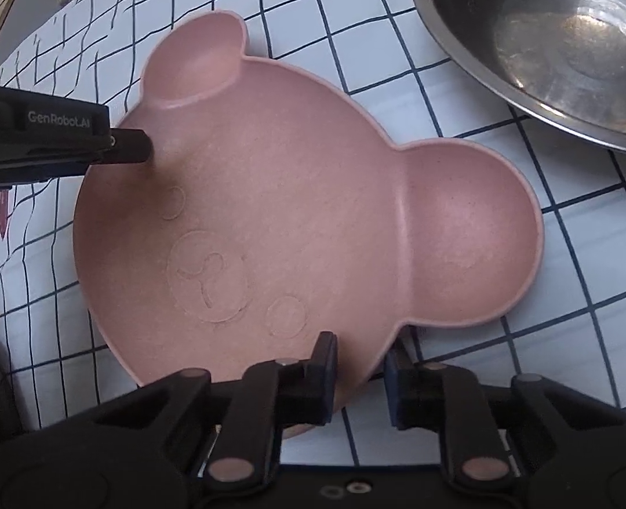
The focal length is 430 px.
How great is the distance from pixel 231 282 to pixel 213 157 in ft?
0.193

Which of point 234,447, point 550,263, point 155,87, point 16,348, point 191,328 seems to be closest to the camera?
point 234,447

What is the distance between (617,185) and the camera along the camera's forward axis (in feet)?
0.525

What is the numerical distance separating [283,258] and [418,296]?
6.2 centimetres

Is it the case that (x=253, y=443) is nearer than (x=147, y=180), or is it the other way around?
(x=253, y=443)

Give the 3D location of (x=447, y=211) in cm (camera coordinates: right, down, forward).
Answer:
(4.9, -1.6, 15.2)

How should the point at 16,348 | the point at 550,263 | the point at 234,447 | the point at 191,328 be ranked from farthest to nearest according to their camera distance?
the point at 16,348
the point at 191,328
the point at 550,263
the point at 234,447

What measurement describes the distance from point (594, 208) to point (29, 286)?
37.1 centimetres

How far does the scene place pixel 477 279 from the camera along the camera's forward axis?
0.463ft

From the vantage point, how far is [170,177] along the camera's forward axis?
20.2 cm

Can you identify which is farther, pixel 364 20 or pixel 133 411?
pixel 364 20

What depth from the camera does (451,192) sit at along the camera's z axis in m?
0.149

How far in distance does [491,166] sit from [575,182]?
0.215 feet

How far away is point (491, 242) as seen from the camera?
0.141 meters

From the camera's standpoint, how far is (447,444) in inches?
2.48

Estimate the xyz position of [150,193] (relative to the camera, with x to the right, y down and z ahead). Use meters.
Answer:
(-0.081, -0.029, 0.202)

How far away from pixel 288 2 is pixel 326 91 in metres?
0.140

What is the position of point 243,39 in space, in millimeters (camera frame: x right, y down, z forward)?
(-40, -115, 211)

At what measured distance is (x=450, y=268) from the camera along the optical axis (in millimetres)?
149

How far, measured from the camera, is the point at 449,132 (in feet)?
0.641

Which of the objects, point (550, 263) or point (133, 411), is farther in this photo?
point (550, 263)

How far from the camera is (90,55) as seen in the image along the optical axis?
33.2 centimetres

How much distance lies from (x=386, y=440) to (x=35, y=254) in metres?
0.288
